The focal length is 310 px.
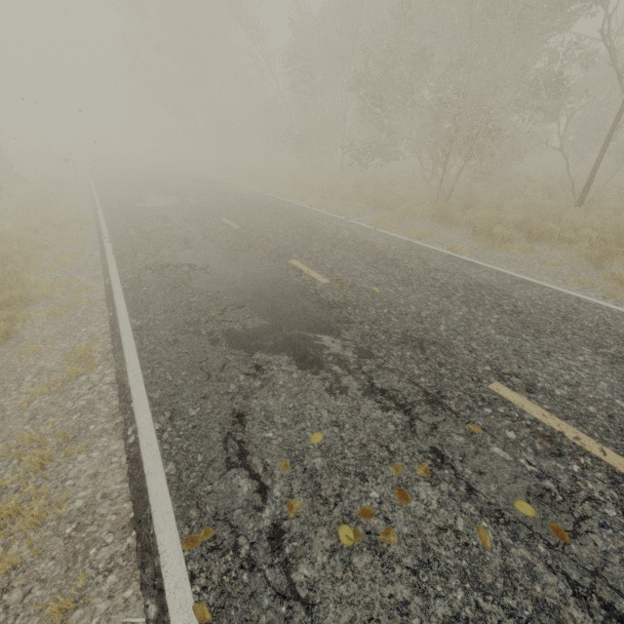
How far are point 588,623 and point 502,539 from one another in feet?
1.81

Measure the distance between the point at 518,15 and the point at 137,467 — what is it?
17.8 meters

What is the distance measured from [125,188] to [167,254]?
43.4ft

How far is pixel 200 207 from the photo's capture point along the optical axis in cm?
1277

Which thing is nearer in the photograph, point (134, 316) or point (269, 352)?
point (269, 352)

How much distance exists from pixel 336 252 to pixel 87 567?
6.84m

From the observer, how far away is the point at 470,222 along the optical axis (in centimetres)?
1045

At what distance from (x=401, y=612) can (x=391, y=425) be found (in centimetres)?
148

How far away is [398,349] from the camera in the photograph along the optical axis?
4363 mm

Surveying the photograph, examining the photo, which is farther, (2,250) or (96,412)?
(2,250)

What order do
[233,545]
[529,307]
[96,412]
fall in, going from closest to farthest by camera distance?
[233,545], [96,412], [529,307]

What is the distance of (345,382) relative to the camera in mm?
3855

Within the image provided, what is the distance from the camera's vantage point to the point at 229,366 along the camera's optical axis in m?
4.27

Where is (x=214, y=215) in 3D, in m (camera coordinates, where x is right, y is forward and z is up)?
(-3.58, 11.41, 3.51)

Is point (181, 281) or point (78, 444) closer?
point (78, 444)

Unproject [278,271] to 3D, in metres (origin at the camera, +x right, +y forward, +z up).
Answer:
(-0.74, 6.85, 0.89)

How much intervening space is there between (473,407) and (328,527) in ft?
6.63

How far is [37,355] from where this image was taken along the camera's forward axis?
4.99 meters

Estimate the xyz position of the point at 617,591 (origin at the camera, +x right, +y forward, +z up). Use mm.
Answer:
(2042, 2084, -1866)

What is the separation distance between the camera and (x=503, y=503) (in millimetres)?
2584

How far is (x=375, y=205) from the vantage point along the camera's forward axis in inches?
491

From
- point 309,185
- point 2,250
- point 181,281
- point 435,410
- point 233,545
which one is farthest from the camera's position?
point 309,185

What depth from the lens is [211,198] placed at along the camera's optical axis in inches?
566
